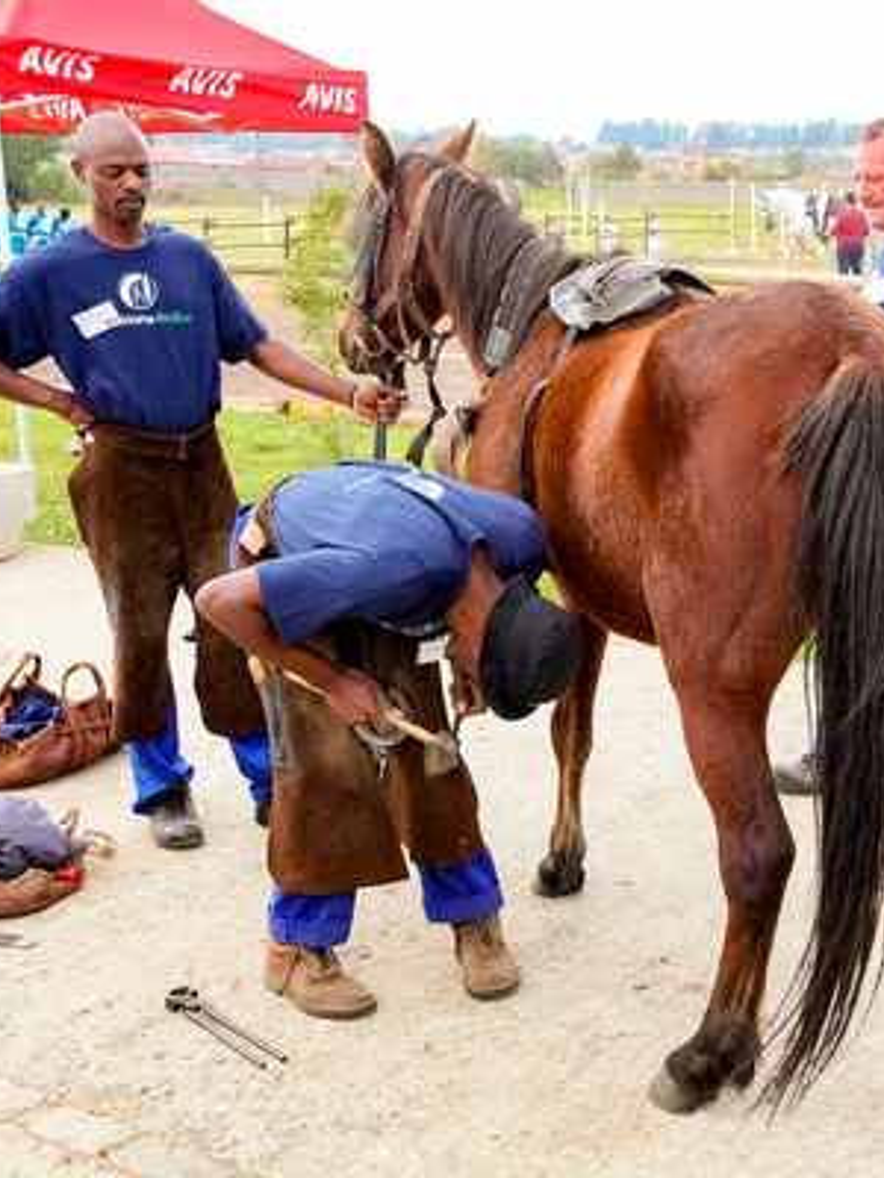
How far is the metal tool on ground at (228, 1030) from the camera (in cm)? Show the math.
Edges: (169, 989), (284, 1063)
True span ≈ 30.6 cm
Span in the image = sqrt((284 - 169)^2 + (1063 - 989)^2) = 137 px
Focal length ≈ 1600 px
Depth = focal length * true span / span in the image = 1600 * 30.6 / 137 = 357.4 cm
